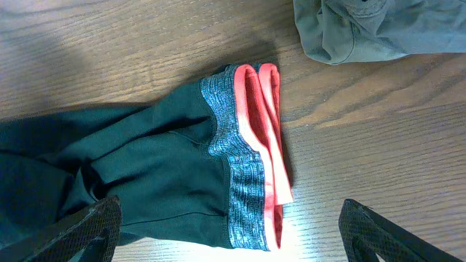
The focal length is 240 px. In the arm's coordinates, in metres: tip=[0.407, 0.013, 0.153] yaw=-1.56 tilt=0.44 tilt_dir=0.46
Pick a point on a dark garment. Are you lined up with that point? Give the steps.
Dark garment: at (353, 30)
Where the gripper would land: (258, 163)
Error right in the image ≈ 0.078 m
Error up in the image ≈ 0.116 m
Image right, in the arm's axes = (cos(yaw), sin(yaw)) = (cos(-1.56), sin(-1.56)) = (0.011, -1.000)
Image up, in the arm's axes = (-sin(yaw), cos(yaw)) = (1.000, 0.011)
Move = error right × image right + error up × image up = 0.078 × (0.011, -1.000) + 0.116 × (1.000, 0.011) = (0.117, -0.077) m
New position = tip + move = (0.407, 0.013) + (0.117, -0.077) = (0.524, -0.064) m
Distance to move = √(0.117² + (-0.077)²) = 0.140 m
Lined up (within 0.02 m)? 0.140 ≥ 0.02, so no
